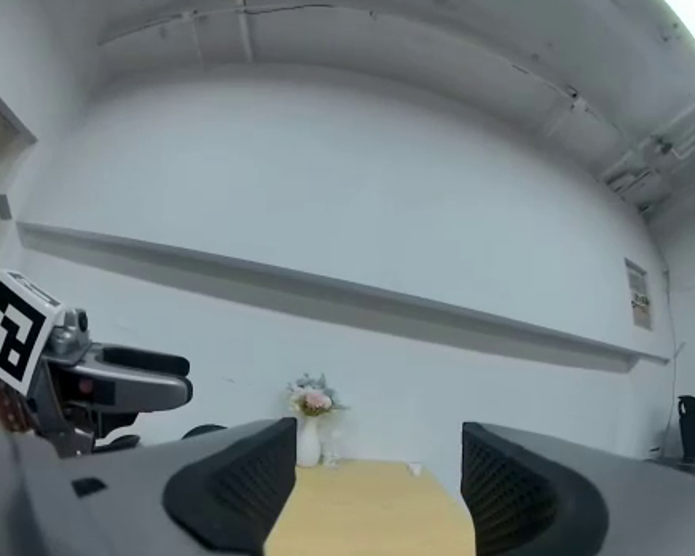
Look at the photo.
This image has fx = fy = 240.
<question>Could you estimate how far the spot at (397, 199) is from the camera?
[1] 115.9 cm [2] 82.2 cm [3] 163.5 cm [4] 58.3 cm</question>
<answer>1</answer>
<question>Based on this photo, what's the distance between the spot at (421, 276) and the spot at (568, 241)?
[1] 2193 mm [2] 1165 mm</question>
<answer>2</answer>
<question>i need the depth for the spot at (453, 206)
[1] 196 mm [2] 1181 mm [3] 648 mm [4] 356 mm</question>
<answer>2</answer>
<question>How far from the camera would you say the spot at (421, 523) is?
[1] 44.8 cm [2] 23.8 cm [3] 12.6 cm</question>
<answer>1</answer>
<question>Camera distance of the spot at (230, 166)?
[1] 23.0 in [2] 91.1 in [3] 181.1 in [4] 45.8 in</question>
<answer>4</answer>
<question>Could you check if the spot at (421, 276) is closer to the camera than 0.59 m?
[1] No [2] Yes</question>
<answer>1</answer>
